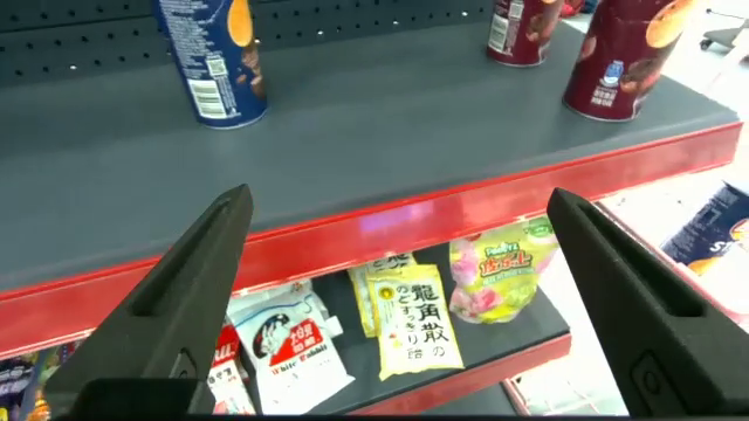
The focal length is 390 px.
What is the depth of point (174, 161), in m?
0.309
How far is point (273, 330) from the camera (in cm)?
59.7
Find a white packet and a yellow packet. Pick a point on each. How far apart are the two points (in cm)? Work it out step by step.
White packet: at (282, 328), depth: about 60.0 cm
Yellow packet: at (417, 339), depth: about 61.1 cm
Gap across the image: about 21.2 cm
Depth gap = 61.1 - 60.0 = 1.1 cm
Total distance = sqrt(gap across the image^2 + depth gap^2) = sqrt(21.2^2 + 1.1^2) = 21.2 cm
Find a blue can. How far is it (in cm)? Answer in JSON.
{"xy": [716, 232], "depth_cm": 48.7}
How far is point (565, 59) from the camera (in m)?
0.430
